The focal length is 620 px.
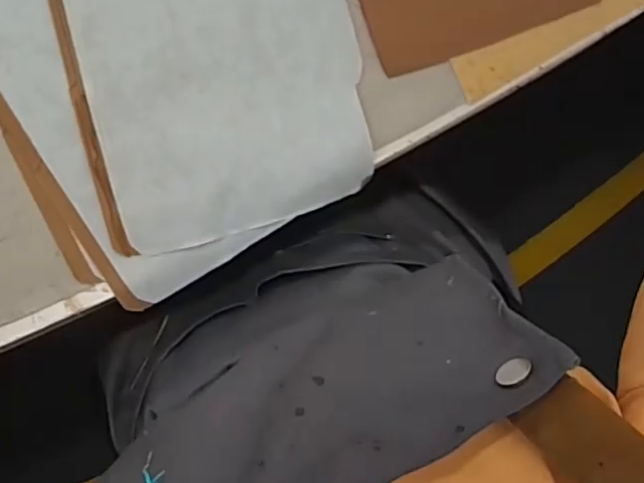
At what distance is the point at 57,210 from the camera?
0.355m

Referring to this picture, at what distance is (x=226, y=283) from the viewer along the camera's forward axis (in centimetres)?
44.7

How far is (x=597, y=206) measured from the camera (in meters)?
1.274

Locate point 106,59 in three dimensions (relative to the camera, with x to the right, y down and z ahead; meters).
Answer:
(-0.129, -0.108, 0.345)

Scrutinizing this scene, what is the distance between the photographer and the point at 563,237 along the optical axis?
4.205 ft

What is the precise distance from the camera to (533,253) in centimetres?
128.9

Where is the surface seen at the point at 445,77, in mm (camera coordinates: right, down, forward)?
(86, -108, 406)

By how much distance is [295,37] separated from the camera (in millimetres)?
372

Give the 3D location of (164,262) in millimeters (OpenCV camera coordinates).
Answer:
(-97, 14, 376)

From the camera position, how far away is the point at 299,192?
0.391 metres

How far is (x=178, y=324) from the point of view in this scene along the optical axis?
43.9 centimetres

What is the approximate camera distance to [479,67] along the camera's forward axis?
1.369 ft
